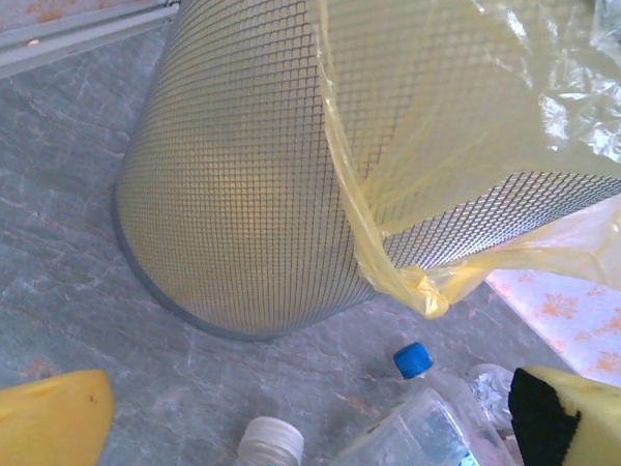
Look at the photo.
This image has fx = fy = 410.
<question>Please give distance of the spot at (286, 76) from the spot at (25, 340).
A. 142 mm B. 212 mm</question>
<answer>B</answer>
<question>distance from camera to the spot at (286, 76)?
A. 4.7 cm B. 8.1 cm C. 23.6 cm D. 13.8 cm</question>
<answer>D</answer>
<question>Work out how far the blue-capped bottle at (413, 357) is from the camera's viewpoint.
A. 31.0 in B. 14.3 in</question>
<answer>B</answer>
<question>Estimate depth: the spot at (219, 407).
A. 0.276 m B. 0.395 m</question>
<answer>A</answer>
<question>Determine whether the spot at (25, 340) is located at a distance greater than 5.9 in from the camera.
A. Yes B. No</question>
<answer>A</answer>
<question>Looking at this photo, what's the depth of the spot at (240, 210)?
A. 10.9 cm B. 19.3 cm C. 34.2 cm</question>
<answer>B</answer>
